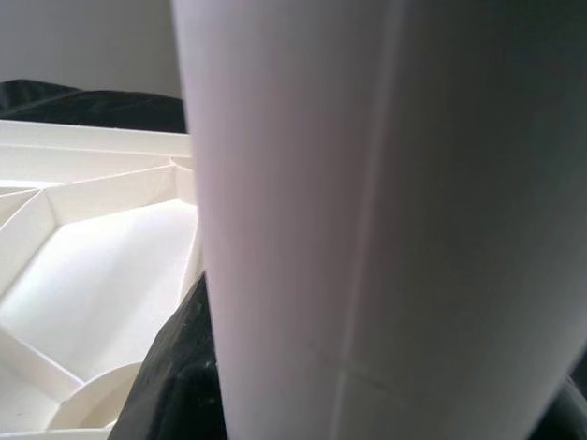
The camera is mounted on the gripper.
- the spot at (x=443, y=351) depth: 2 inches.
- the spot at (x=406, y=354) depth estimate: 2 inches.
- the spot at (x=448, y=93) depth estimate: 2 inches.
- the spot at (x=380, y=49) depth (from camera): 2 inches.
